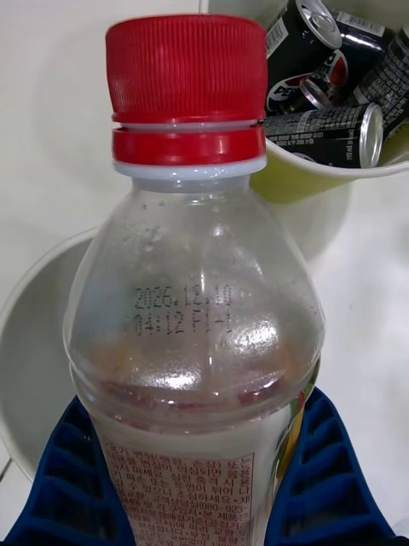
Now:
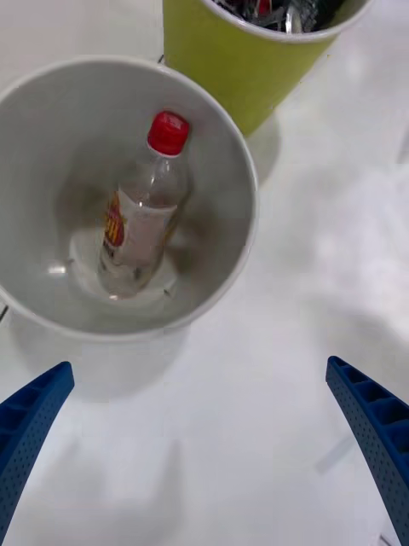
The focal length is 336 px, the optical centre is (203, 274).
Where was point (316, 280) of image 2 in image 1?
[375, 364]
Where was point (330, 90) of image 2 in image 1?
out of view
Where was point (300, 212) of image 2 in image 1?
[365, 286]
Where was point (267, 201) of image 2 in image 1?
[328, 274]
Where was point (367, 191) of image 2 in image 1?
out of view
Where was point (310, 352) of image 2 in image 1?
[359, 440]
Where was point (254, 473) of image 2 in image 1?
out of view
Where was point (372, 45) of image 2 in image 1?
out of view
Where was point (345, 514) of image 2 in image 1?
out of view
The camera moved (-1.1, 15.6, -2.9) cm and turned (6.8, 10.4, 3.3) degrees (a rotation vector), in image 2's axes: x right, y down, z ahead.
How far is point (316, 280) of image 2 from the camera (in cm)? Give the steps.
Match in image 1: (375, 364)
Lens distortion: small
Corrected for the turn = (375, 364) rotated by (-6.8, -10.4, -3.3) degrees = (314, 392)
Parallax in y = 392 − 280 = 112 px
Pixels from centre = 392 − 274 = 118 px
Depth = (focal length × move down − pixels from centre × move ahead) / parallax = (336 × 15.6 − 118 × (-2.9)) / 112 = (5241.6 − (-342.2)) / 112 = 5583.8 / 112 = 49.9 cm
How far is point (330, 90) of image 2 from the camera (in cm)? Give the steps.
Match in image 1: out of view, so can't triangulate
Estimated depth ≈ 53.6 cm
